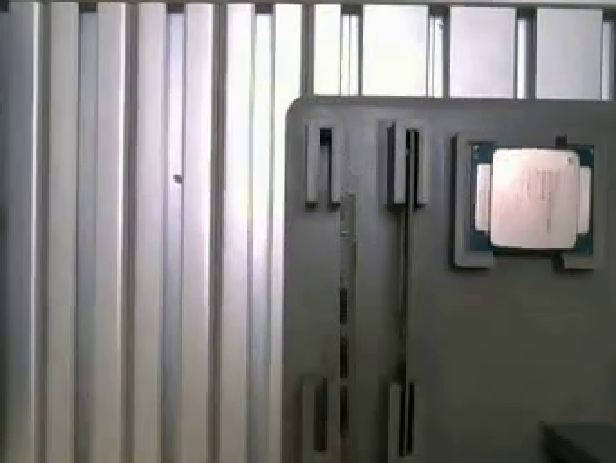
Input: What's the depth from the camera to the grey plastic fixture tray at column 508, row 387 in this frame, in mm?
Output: 314 mm
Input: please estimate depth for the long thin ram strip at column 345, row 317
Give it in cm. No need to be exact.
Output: 31 cm
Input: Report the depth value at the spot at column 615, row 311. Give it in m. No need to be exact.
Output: 0.32 m
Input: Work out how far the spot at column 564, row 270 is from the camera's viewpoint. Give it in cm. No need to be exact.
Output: 32 cm
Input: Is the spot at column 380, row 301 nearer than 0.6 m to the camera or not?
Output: Yes
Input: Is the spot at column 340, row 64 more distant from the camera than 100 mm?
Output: Yes
